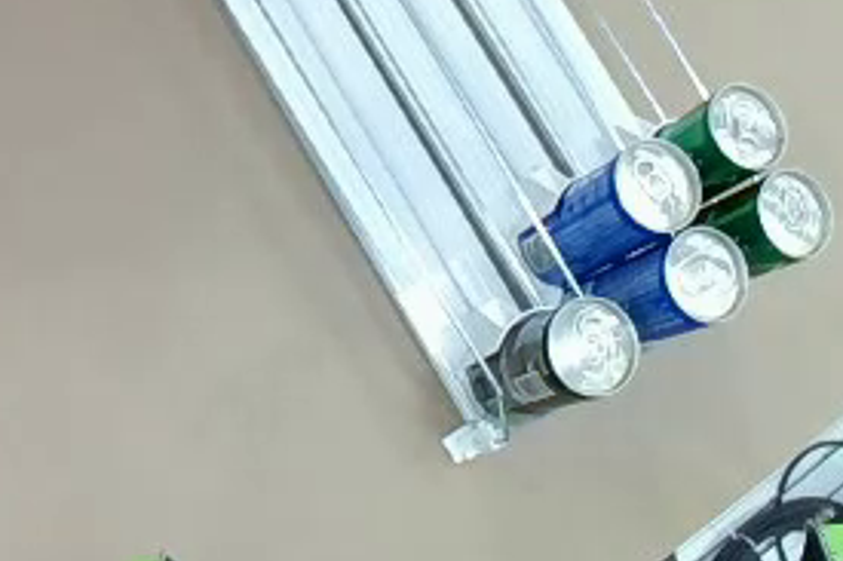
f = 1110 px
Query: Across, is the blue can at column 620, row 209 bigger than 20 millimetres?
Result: Yes
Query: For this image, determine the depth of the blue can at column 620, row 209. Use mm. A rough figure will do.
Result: 568
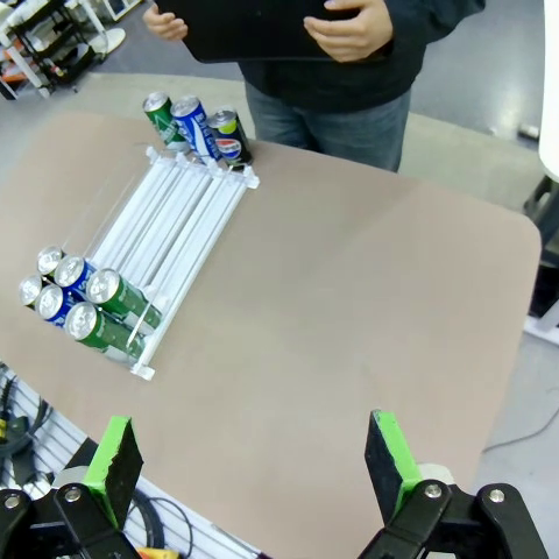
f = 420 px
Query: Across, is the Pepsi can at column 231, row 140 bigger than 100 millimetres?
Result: No
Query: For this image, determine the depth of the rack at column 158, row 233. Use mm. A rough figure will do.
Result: 715
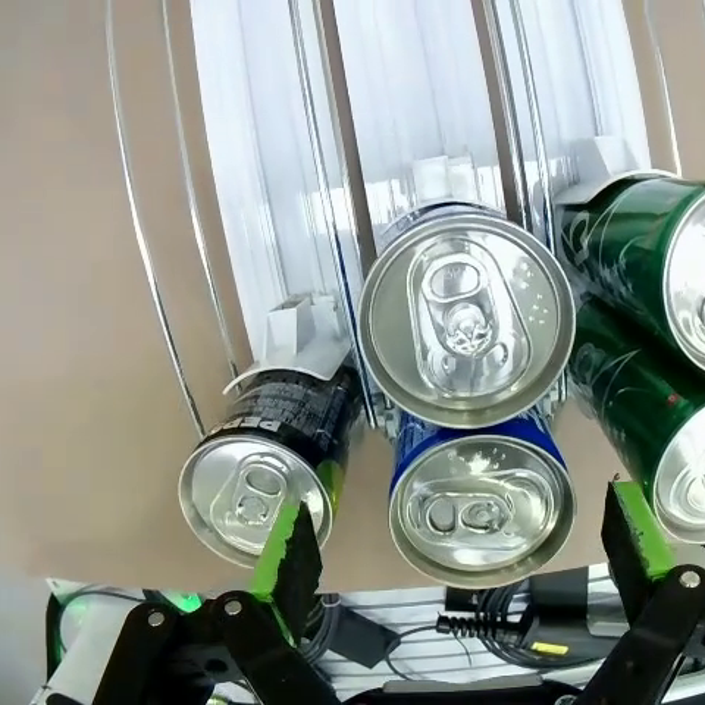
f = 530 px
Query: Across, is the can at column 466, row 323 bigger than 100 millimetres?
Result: No
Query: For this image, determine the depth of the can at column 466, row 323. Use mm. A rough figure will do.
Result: 124
